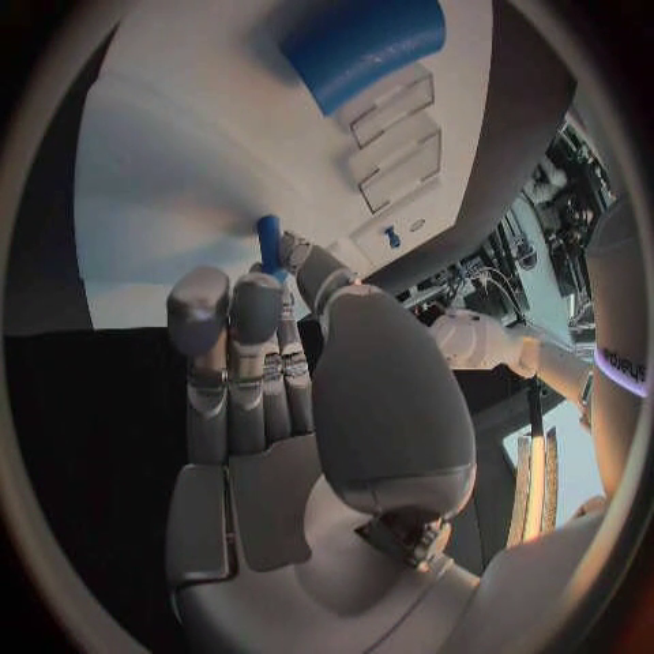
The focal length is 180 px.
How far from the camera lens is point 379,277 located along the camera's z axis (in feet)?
1.257

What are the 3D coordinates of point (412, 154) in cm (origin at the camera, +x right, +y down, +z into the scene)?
(6.2, -9.5, 9.8)

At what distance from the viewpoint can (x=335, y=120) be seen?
81mm

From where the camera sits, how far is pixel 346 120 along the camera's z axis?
3.22 inches

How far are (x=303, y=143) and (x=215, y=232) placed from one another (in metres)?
0.078

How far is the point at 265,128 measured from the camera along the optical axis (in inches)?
2.83

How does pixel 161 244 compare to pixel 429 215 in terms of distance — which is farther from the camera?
pixel 429 215

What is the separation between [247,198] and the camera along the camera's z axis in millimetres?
105

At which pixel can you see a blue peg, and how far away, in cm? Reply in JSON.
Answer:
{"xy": [269, 244], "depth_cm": 11.2}

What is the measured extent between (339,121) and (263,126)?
0.044 metres

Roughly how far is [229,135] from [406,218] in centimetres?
19.8

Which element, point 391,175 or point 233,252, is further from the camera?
point 233,252

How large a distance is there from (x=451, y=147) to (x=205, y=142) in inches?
7.51

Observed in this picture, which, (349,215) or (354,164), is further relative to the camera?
(349,215)

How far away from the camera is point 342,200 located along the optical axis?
143 mm

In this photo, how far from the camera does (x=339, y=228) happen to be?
0.177m

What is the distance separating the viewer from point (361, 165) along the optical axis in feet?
0.332

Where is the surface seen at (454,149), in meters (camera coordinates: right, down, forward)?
(0.122, -0.132, 0.115)
